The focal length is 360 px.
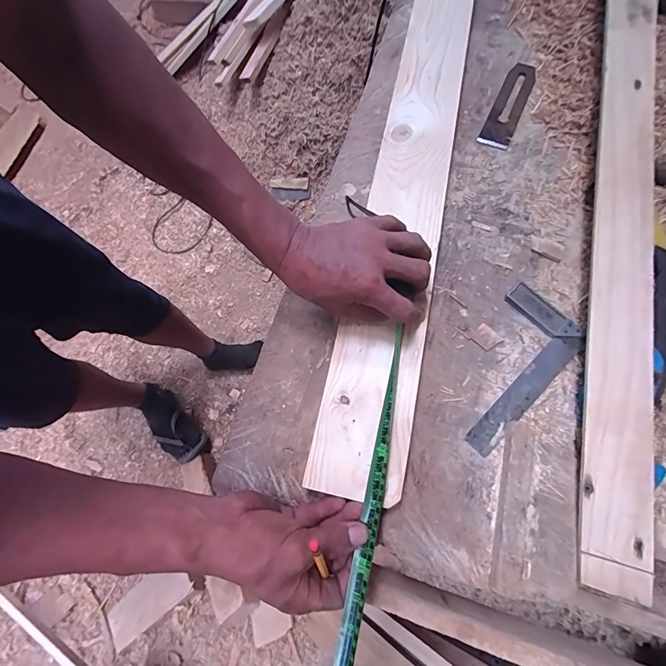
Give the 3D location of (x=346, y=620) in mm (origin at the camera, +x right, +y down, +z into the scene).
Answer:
(11, 249, 305)

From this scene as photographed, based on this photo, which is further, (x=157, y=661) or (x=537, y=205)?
(x=157, y=661)

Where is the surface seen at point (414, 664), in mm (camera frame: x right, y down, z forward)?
(134, 547, 581)

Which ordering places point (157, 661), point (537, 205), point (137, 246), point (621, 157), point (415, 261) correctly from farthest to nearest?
point (137, 246) → point (157, 661) → point (537, 205) → point (621, 157) → point (415, 261)

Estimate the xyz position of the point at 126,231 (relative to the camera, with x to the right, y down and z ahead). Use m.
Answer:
(-0.795, -0.392, 1.366)

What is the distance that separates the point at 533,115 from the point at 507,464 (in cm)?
51.2

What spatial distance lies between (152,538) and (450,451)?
0.28m

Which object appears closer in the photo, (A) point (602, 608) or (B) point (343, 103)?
(A) point (602, 608)

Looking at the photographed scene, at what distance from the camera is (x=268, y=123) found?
124.9cm

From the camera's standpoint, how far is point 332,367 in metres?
0.39

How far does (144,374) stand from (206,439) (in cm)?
30.5

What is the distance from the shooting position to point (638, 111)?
0.43m

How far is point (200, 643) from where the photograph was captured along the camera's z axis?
77.5 cm

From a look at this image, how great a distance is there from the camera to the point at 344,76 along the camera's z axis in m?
1.11

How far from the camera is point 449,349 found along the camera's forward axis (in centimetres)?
41.4

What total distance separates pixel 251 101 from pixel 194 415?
1095 mm

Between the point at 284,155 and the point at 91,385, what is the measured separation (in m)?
0.97

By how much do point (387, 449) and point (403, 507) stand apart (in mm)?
61

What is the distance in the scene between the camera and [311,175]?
1281mm

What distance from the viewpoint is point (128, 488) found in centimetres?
28.9

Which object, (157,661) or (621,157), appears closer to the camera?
(621,157)

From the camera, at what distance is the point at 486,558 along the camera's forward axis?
1.090 feet

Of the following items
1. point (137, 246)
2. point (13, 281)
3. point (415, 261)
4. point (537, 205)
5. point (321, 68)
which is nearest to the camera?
point (415, 261)
